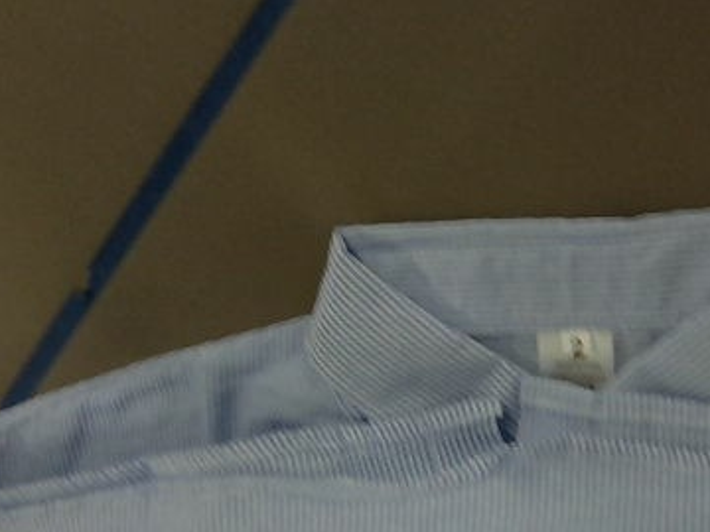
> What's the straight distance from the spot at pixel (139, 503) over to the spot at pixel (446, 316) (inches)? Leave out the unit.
5.7
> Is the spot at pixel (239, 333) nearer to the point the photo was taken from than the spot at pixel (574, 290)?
no
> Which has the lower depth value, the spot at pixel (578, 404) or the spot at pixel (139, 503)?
spot at pixel (578, 404)
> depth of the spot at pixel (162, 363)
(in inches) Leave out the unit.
13.7
